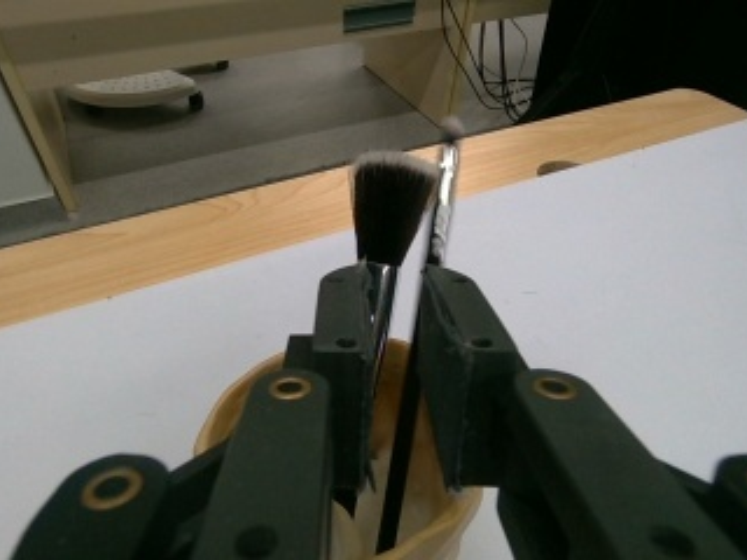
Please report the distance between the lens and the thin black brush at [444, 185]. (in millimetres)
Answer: 137 millimetres.
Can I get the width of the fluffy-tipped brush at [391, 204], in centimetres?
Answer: 2.0 centimetres.
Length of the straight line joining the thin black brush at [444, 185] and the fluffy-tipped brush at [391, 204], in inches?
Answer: 0.7 inches.
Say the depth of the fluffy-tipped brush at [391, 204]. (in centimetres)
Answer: 13.1 centimetres.
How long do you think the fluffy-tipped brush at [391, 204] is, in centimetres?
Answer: 3.0 centimetres.
